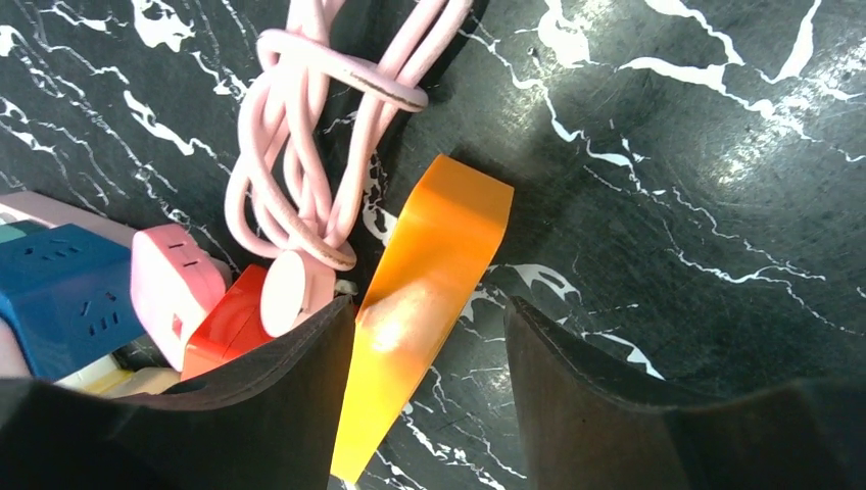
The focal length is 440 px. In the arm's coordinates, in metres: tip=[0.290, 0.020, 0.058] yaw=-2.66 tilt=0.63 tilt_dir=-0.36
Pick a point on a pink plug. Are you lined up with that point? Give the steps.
Pink plug: at (179, 285)
Spot straight below the gripper: (428, 306)
Gap right in the picture ≈ -0.126 m
Gap up in the picture ≈ -0.018 m (as if seen from straight overhead; perspective puts the point's pixel above the landing spot)
Picture right, in the arm's axes = (cos(yaw), sin(yaw)) = (cos(-2.66), sin(-2.66)) = (-0.886, -0.463)
Picture up, in the arm's axes = (-sin(yaw), cos(yaw)) = (0.463, -0.886)
Move = gap right × picture right + gap up × picture up = -0.126 × (-0.886, -0.463) + (-0.018) × (0.463, -0.886) = (0.103, 0.074) m
Target = tip + move = (0.290, 0.020) + (0.103, 0.074) = (0.393, 0.094) m
Distance to move = √(0.103² + 0.074²) = 0.127 m
Lined up (within 0.02 m)? 0.127 ≥ 0.02, so no
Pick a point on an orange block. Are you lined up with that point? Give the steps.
Orange block: at (449, 232)
Spot straight below the gripper: (428, 306)
Gap right in the picture ≈ 0.009 m
Gap up in the picture ≈ 0.029 m
Picture right, in the arm's axes = (cos(yaw), sin(yaw)) = (cos(-2.66), sin(-2.66)) = (-0.886, -0.463)
Picture up, in the arm's axes = (-sin(yaw), cos(yaw)) = (0.463, -0.886)
Move = gap right × picture right + gap up × picture up = 0.009 × (-0.886, -0.463) + 0.029 × (0.463, -0.886) = (0.005, -0.030) m
Target = tip + move = (0.290, 0.020) + (0.005, -0.030) = (0.295, -0.010) m
Distance to move = √(0.005² + (-0.030)²) = 0.030 m
Lined up (within 0.02 m)? 0.030 ≥ 0.02, so no
